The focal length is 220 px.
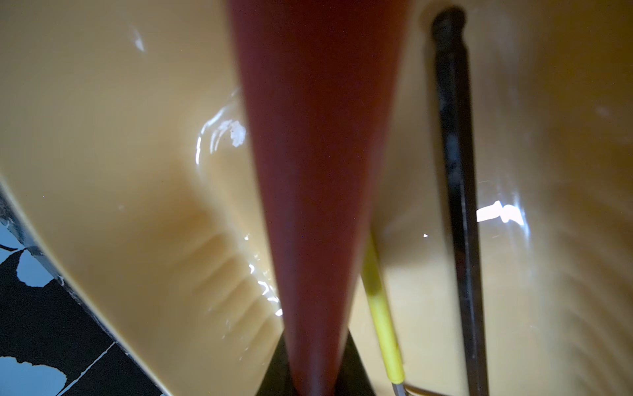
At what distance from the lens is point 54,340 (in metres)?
0.378

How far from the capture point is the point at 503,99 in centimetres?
6.2

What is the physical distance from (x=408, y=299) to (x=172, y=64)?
0.131m

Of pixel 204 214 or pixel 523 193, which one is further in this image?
pixel 204 214

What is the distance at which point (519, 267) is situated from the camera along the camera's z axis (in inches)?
3.12

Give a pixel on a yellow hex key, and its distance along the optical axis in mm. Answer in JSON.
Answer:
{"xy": [380, 309], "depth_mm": 110}

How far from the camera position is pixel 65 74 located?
0.212 ft

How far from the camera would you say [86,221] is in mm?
80

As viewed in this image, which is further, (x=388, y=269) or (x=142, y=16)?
(x=388, y=269)

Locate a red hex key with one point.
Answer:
(319, 171)

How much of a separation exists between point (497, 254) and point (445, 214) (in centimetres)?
2.3

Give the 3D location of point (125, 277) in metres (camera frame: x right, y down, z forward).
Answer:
(-0.076, 0.029, 0.090)

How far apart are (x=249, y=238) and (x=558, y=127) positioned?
0.415 ft

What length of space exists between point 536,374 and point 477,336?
0.026 meters

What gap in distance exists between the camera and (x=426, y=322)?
10.8 centimetres

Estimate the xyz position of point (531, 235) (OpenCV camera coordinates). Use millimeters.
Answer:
(73, 11, 74)

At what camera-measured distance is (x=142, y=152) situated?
8.6cm

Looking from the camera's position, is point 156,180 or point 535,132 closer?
point 535,132

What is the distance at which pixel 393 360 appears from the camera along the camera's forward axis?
0.122 m
